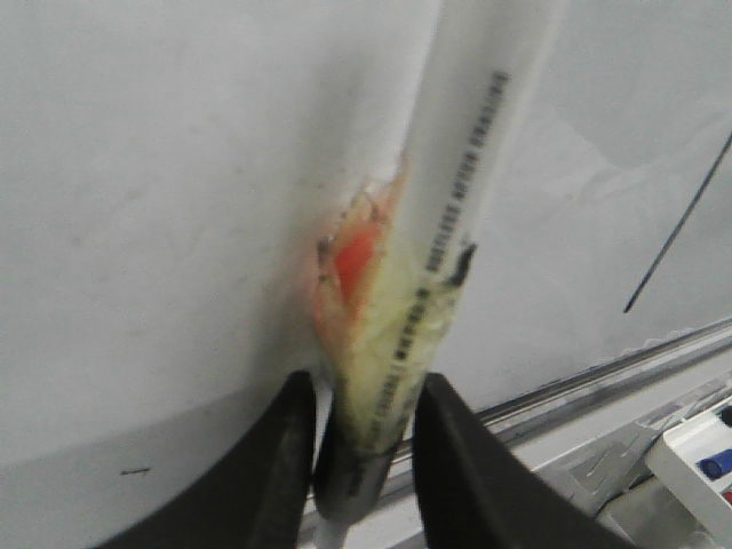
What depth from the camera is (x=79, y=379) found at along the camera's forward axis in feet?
0.30

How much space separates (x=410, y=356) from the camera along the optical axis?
94 mm

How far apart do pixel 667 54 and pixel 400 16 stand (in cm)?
7.4

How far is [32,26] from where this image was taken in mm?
63

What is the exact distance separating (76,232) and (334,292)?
1.62 inches

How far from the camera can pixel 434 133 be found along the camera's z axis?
3.11 inches

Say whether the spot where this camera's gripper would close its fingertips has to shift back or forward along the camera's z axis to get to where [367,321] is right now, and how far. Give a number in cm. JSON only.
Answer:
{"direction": "back", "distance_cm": 2.3}

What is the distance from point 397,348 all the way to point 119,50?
5.9cm

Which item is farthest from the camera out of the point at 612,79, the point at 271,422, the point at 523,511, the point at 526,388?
the point at 526,388

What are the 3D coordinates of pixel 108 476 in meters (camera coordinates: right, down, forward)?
(-0.048, 0.042, 0.106)

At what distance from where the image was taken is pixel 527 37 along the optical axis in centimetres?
7.0

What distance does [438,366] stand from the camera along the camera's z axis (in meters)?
0.15

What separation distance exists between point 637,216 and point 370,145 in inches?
4.10

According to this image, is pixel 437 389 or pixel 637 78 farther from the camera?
pixel 637 78

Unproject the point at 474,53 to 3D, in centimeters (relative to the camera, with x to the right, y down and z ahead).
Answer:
(1.4, -2.6, 7.3)

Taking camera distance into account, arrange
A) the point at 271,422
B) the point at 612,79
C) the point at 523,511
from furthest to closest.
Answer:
1. the point at 612,79
2. the point at 271,422
3. the point at 523,511

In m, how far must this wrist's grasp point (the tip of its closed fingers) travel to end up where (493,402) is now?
0.08

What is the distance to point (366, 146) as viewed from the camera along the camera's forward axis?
0.315 feet

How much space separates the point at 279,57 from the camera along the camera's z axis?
0.260 ft

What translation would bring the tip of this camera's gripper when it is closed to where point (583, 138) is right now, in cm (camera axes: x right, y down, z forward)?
(4.9, -5.8, 1.1)

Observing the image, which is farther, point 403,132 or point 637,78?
point 637,78

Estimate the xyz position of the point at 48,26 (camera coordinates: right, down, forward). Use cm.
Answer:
(-3.6, -2.5, 6.4)

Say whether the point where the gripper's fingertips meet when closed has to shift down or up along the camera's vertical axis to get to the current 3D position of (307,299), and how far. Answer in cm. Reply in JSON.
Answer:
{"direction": "up", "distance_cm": 2.4}

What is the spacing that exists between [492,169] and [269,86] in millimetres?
34

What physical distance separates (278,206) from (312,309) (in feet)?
0.08

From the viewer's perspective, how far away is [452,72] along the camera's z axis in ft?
0.25

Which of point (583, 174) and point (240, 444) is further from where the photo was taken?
point (583, 174)
